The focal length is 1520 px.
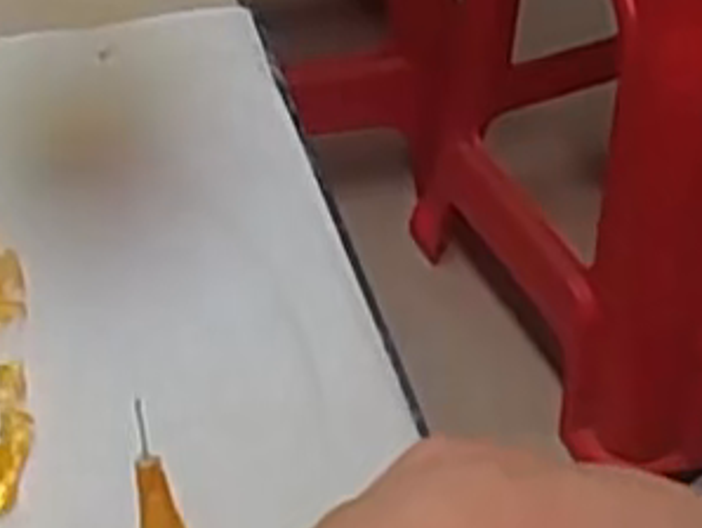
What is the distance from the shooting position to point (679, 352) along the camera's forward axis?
116.5cm

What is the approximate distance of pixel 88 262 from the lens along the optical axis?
37.4 centimetres

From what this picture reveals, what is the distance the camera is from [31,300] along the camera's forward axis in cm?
36.2

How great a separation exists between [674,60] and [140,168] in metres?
0.705

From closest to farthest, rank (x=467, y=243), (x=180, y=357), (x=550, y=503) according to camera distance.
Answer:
(x=550, y=503) < (x=180, y=357) < (x=467, y=243)

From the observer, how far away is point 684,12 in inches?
40.02

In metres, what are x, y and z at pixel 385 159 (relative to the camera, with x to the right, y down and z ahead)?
(0.032, -0.099, 1.437)

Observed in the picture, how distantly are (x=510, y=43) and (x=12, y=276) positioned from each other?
1033 mm

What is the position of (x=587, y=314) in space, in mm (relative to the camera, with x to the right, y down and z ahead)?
(182, 39, 1175)

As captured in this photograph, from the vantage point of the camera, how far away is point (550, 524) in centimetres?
16.0

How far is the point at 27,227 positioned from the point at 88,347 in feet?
0.147

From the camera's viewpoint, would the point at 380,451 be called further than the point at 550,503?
Yes

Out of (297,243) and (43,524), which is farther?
(297,243)

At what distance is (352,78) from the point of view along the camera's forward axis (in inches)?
54.43

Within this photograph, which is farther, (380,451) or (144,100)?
(144,100)

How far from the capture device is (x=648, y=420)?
3.936 ft

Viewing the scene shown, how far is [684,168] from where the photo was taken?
1.082 metres

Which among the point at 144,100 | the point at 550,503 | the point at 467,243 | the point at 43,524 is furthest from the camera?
the point at 467,243

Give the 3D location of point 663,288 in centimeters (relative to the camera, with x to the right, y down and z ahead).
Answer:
(23.3, 1.8, 113.9)

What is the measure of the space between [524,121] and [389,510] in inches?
51.17

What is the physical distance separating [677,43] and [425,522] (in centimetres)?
91.9

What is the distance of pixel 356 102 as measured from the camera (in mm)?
1394

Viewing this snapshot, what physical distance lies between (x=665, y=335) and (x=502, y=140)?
34.0cm
